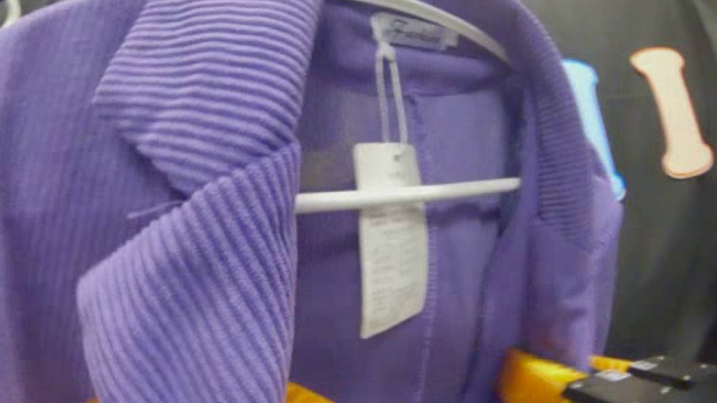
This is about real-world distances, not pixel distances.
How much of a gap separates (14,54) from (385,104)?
0.156 meters

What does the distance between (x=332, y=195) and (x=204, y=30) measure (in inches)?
3.47

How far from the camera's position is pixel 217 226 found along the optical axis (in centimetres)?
8.6

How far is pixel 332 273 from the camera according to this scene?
189 mm

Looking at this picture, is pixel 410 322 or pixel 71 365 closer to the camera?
pixel 71 365

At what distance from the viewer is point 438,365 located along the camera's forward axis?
0.761 feet

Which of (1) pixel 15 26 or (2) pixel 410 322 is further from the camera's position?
(2) pixel 410 322

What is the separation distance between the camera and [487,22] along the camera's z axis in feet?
0.717

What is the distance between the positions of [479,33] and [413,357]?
7.62 inches

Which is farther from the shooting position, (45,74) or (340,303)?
(340,303)

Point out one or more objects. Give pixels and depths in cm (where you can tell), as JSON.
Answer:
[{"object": "purple ribbed jacket", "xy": [17, 207], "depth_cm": 9.8}, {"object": "white hanger", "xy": [400, 196]}]

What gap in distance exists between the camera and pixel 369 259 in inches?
7.64

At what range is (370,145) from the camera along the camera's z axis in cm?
19.2

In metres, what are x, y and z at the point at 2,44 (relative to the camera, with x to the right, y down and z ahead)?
(-0.103, -0.054, 0.091)

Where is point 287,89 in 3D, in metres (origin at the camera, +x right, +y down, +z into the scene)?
(-0.016, -0.030, 0.099)

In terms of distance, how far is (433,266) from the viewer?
23.3 cm

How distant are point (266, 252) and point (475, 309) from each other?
0.191 m

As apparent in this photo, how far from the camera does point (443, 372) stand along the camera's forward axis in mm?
235
